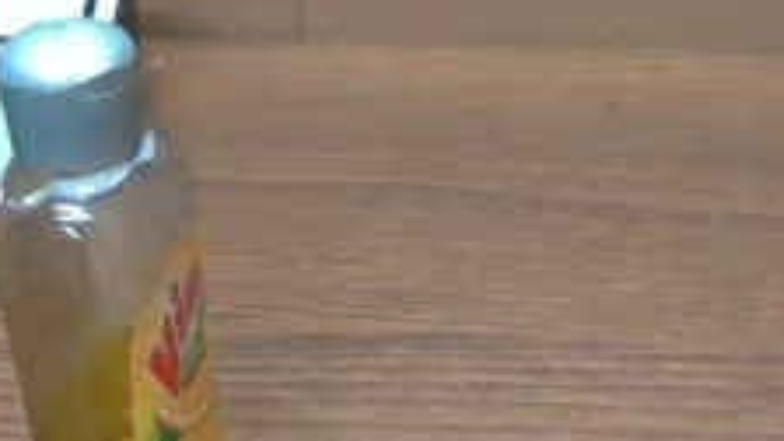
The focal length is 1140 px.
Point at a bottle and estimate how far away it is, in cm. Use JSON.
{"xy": [92, 232], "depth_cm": 24.9}
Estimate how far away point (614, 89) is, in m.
0.574
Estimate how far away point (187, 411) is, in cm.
27.4
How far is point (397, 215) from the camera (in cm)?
48.0
